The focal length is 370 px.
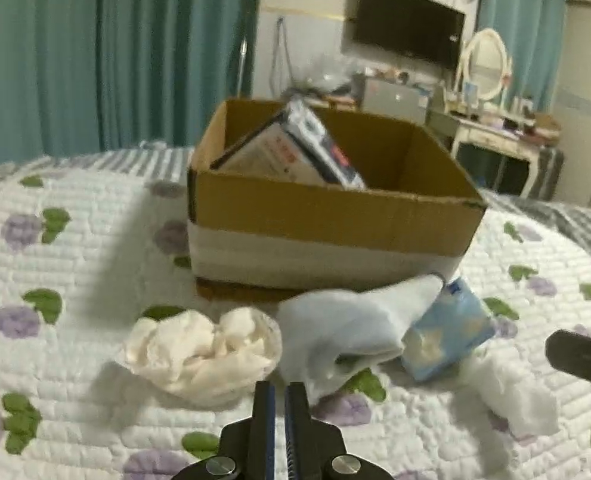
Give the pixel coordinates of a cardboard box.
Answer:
(336, 222)

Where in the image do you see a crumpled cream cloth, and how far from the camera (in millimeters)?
(204, 347), 201 millimeters

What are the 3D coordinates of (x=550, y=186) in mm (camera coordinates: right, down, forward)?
(1811, -456, 2160)

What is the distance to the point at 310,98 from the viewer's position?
1.810m

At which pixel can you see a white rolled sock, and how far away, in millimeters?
[514, 395], 192 millimeters

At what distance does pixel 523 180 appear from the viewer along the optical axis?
2.175 meters

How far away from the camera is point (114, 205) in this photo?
0.334m

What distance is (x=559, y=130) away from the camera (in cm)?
201.2

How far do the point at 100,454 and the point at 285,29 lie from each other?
2.199 metres

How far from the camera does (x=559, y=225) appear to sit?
0.500m

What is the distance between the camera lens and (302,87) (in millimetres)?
1970

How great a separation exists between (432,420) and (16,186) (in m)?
0.435

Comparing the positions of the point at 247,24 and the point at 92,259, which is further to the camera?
the point at 247,24

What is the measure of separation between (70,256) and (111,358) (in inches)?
4.69

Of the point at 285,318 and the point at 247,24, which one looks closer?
the point at 285,318

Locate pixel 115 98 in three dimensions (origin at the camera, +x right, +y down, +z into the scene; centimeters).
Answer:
(-102.2, -87.2, 187.2)

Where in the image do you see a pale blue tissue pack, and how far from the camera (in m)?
[449,335], 0.239 m

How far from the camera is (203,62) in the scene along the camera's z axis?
194.5cm

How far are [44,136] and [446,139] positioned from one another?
2.097 m

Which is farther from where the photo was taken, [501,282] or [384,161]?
[384,161]

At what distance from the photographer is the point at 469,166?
90.94 inches
